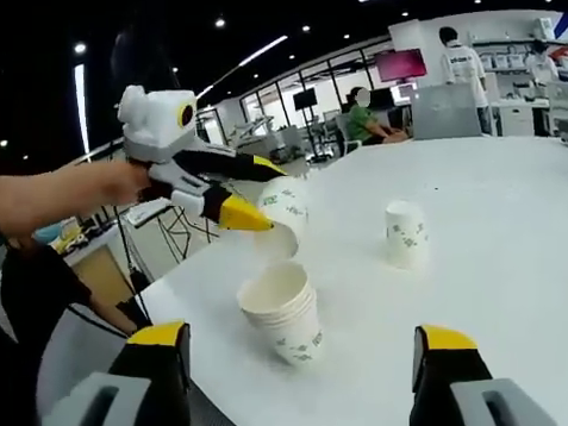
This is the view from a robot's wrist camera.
Q1. Please report the distance between the lens and the spot at pixel 287,369. [m] Number only.
A1. 0.25

Q2. Please report the distance between the lens and the spot at pixel 492,63. [m] Number only.
A2. 2.65

Q3. Please report the distance between the lens and the spot at pixel 160,130. [m] Number only.
A3. 0.21

Q4. Please report the distance between the lens and the spot at pixel 297,129. [m] Number only.
A4. 4.90

